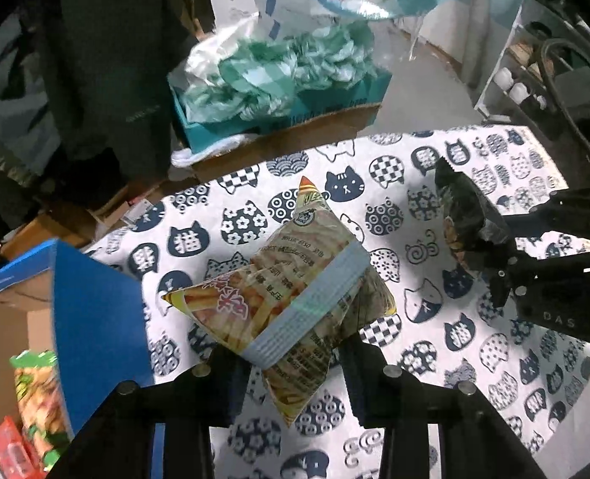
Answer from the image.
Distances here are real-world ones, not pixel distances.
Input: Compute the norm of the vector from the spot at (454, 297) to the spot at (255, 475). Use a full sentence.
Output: Between the spot at (454, 297) and the spot at (255, 475), the distance is 23.8 centimetres.
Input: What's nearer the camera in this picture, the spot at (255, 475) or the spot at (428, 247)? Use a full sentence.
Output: Depth-wise, of the spot at (255, 475) and the spot at (428, 247), the nearer is the spot at (255, 475).
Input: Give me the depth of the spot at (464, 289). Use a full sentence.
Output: The range from the camera to the spot at (464, 289) is 21.3 centimetres.
